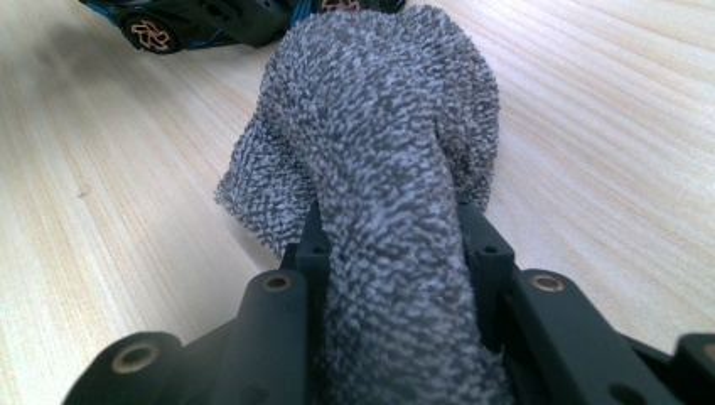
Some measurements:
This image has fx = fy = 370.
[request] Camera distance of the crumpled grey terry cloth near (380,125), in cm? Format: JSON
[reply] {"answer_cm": 7.6}
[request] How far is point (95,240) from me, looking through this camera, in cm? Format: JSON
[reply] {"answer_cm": 13.5}
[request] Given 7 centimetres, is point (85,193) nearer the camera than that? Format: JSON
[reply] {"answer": false}
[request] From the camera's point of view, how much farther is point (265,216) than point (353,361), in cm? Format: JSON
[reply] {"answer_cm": 3.2}
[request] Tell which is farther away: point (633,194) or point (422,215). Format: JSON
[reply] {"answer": "point (633,194)"}
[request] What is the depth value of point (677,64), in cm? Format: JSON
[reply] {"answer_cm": 13.1}
